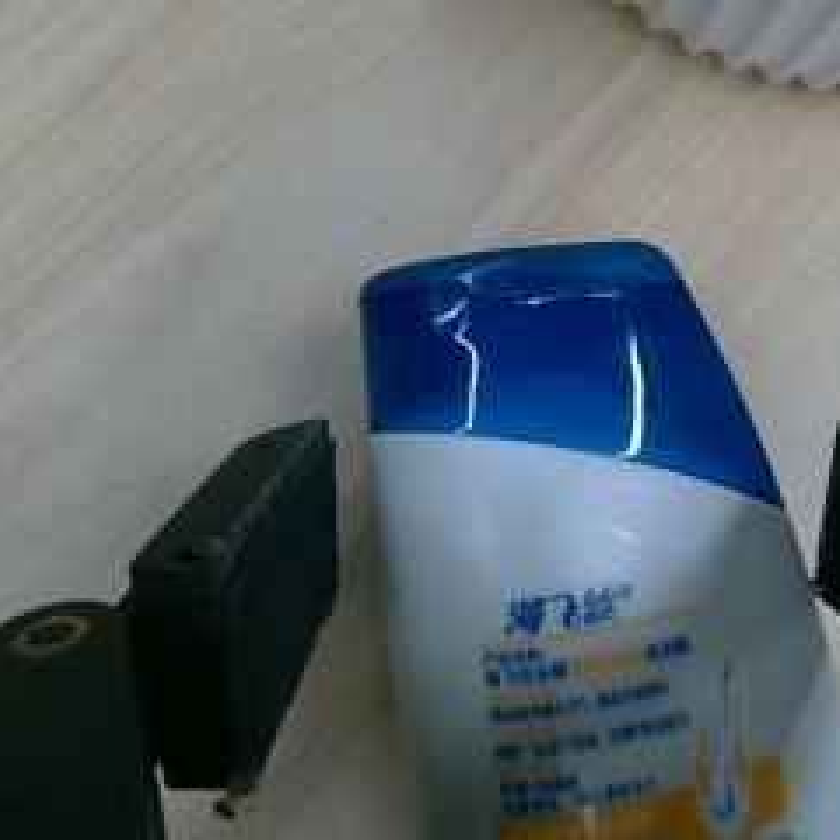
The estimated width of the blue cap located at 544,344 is 25mm.
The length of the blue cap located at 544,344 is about 47mm.
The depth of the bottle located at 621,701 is 84mm.
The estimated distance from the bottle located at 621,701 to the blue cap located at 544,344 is 41mm.
